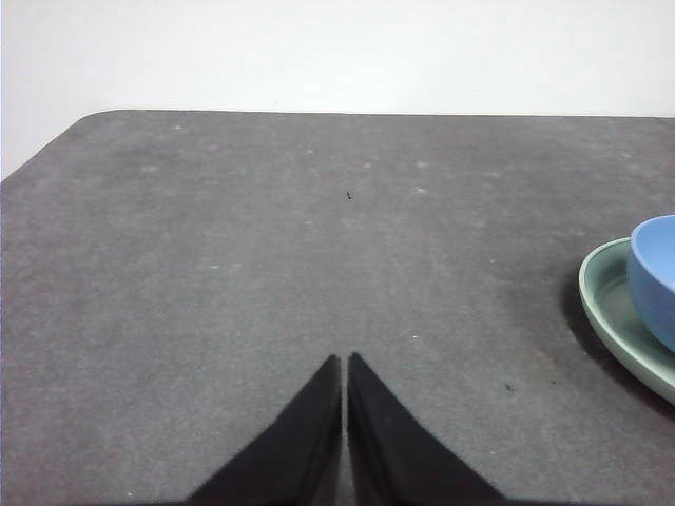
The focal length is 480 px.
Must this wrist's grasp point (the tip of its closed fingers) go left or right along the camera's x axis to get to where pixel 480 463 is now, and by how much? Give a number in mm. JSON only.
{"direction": "right", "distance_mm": 65}

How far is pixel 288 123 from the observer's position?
2.138 ft

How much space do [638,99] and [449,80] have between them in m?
0.299

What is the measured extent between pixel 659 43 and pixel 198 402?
2.556 feet

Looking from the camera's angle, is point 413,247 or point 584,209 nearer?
point 413,247

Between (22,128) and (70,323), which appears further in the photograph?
(22,128)

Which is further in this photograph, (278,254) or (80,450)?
(278,254)

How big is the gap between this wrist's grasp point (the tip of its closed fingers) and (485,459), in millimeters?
150

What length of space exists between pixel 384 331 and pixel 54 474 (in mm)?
190

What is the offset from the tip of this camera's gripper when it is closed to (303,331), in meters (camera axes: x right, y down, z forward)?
(-0.028, 0.020, 0.184)

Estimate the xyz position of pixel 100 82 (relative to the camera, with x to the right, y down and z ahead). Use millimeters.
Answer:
(-329, -230, 647)

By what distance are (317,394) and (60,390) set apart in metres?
0.223

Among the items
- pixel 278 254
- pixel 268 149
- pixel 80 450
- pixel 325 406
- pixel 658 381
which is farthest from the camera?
pixel 268 149

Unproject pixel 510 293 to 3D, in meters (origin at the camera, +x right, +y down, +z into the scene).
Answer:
(0.121, 0.029, 0.351)

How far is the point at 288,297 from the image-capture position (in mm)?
335

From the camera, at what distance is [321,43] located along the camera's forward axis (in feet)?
2.113

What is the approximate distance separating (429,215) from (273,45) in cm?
35.4

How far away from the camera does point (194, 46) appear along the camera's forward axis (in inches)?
24.93

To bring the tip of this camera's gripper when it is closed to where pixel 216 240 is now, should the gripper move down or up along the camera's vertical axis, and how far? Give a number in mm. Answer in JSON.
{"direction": "up", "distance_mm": 40}

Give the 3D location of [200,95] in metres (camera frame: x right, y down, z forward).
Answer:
(-0.201, -0.220, 0.668)

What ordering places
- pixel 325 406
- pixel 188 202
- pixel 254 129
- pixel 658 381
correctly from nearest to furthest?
1. pixel 325 406
2. pixel 658 381
3. pixel 188 202
4. pixel 254 129

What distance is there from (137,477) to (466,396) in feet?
0.561

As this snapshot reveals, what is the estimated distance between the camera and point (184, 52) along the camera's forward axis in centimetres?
63.6

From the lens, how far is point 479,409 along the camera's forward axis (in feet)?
0.858

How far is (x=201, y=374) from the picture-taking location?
0.896 ft

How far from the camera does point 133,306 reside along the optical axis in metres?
0.321

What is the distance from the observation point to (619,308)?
0.334m
